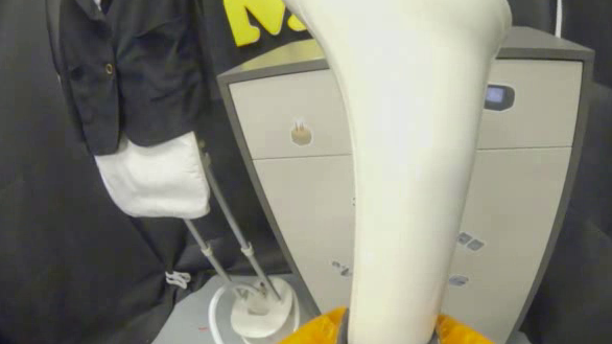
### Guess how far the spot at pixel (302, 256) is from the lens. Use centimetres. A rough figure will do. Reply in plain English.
The spot at pixel (302, 256) has a depth from the camera of 64 centimetres.

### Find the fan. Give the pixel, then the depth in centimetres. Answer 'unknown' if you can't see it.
unknown

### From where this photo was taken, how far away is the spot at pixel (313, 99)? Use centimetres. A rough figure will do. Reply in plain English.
Along the camera's viewing axis, the spot at pixel (313, 99) is 46 centimetres out.

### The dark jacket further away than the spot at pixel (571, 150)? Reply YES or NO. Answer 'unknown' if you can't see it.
YES

